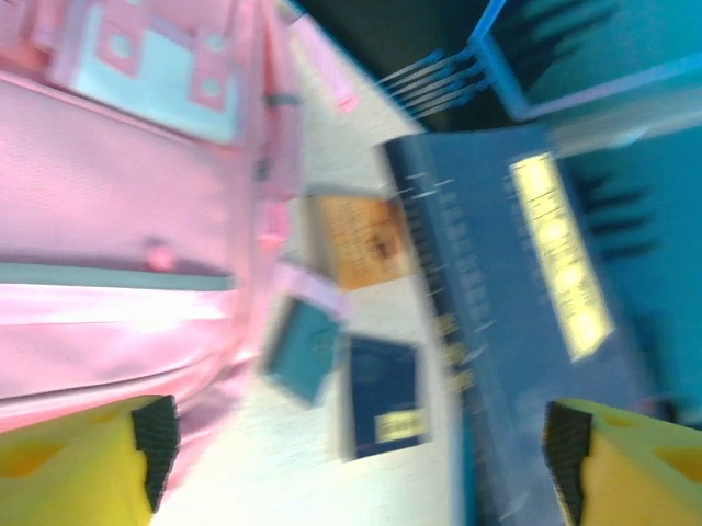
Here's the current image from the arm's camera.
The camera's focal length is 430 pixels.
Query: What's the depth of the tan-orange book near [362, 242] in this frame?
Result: approximately 49.6 cm
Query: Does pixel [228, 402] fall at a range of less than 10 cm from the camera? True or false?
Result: false
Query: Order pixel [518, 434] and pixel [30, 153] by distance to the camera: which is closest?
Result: pixel [518, 434]
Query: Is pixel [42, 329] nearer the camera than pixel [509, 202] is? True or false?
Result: false
